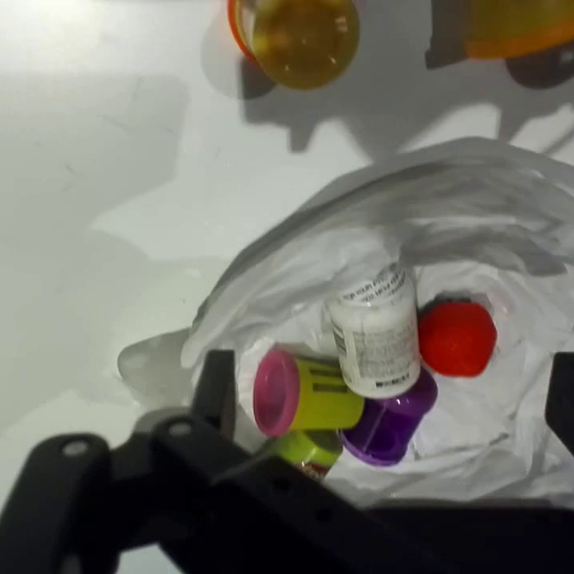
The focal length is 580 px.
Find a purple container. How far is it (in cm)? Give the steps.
Position in the image: (379, 437)
Edges: (359, 458), (430, 374)
Apparent size = √((430 - 359)² + (458 - 374)²) = 110 px
Actual size ≈ 6.9 cm
Depth = focal length · actual size / apparent size = 580 · 6.9 / 110 = 36.4 cm
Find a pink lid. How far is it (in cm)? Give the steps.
Position in the image: (276, 383)
Edges: (274, 435), (278, 348)
Apparent size = √((278 - 274)² + (435 - 348)²) = 87 px
Actual size ≈ 5.0 cm
Depth = focal length · actual size / apparent size = 580 · 5.0 / 87 = 33.3 cm
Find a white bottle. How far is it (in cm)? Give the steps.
Position in the image: (371, 312)
Edges: (336, 344), (416, 324)
Apparent size = √((416 - 336)² + (344 - 324)²) = 82 px
Actual size ≈ 4.3 cm
Depth = focal length · actual size / apparent size = 580 · 4.3 / 82 = 30.4 cm
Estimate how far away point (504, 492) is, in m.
0.43
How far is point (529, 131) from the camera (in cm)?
29.9
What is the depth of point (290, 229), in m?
0.32
